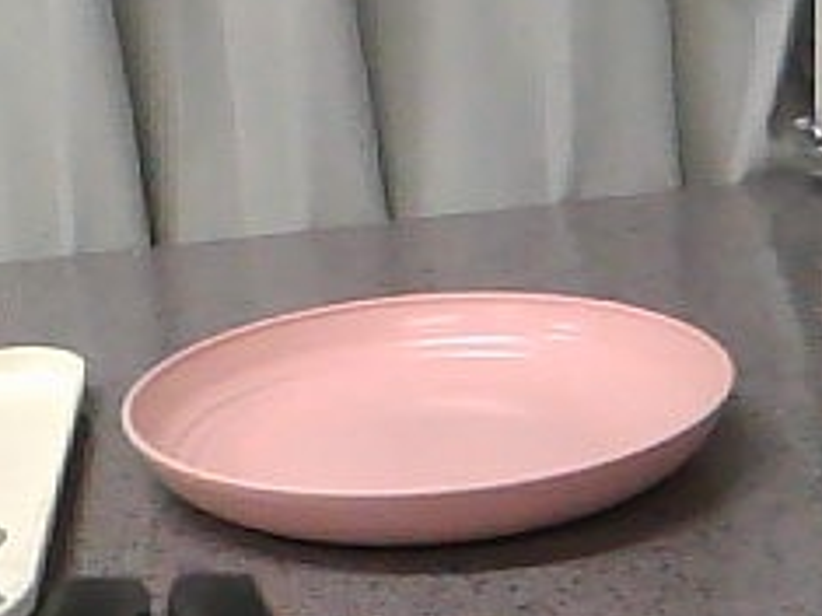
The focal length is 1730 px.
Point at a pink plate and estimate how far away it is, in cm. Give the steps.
Position in the image: (390, 421)
Opposite edges: (124, 420), (715, 420)
Size in pixels = 715 − 124 = 591 px
True size ≈ 19.0 cm
Depth = focal length × true size / size in pixels = 1730 × 19.0 / 591 = 55.6 cm
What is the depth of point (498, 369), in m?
0.630
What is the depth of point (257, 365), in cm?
64.7
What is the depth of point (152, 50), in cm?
93.4
